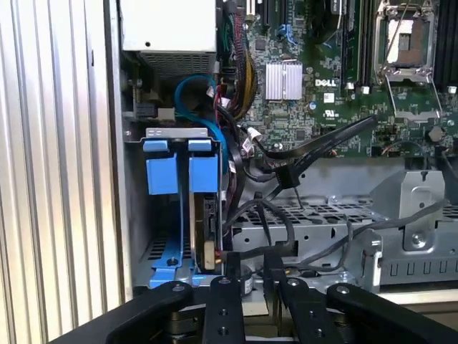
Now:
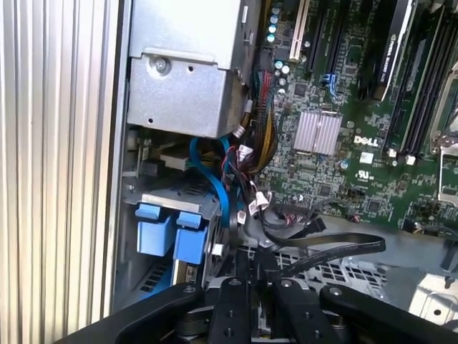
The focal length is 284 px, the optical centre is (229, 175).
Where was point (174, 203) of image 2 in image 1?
[181, 132]
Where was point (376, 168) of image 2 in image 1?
[338, 105]
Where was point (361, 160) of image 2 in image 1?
[325, 101]
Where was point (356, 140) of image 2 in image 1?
[317, 83]
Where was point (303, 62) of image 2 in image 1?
[258, 20]
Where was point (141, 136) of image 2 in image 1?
[132, 77]
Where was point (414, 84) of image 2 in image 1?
[355, 23]
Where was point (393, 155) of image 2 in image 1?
[352, 87]
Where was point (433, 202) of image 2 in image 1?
[389, 127]
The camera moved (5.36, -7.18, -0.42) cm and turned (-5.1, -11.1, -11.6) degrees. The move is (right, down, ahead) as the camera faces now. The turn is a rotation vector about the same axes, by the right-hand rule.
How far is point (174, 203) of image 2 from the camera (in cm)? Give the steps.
Same point in image 1: (181, 132)
Lens distortion: small
With the camera's turn undone = (181, 132) rotated by (5.1, 11.1, 11.6) degrees = (248, 103)
Shift in y = 103 − 203 = -100 px
Pixels from centre = 103 − 175 = -72 px
Depth = (focal length × move down − pixels from centre × move ahead) / shift = (284 × (-7.18) − (-72) × (-0.42)) / (-100) = (-2039.12 − 30.24) / (-100) = -2069.36 / (-100) = 20.7 cm
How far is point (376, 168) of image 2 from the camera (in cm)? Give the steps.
Same point in image 1: (338, 105)
Lens distortion: small
With the camera's turn undone = (338, 105) rotated by (5.1, 11.1, 11.6) degrees = (427, 101)
Shift in y = 101 − 168 = -67 px
Pixels from centre = 101 − 175 = -74 px
Depth = (focal length × move down − pixels from centre × move ahead) / shift = (284 × (-7.18) − (-74) × (-0.42)) / (-67) = (-2039.12 − 31.08) / (-67) = -2070.2 / (-67) = 30.9 cm
